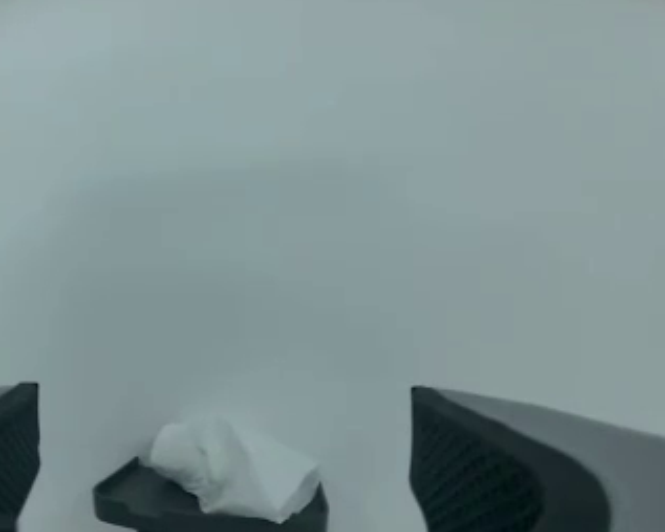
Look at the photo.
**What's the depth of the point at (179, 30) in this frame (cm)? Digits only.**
40.5

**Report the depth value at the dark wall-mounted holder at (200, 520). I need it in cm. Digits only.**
16.8

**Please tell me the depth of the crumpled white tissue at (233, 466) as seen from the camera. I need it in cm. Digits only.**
18.1

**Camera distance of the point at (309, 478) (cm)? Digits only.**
20.4

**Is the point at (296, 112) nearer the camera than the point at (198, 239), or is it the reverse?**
point at (198, 239)

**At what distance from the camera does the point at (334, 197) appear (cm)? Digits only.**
35.1

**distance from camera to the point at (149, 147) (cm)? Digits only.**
33.4

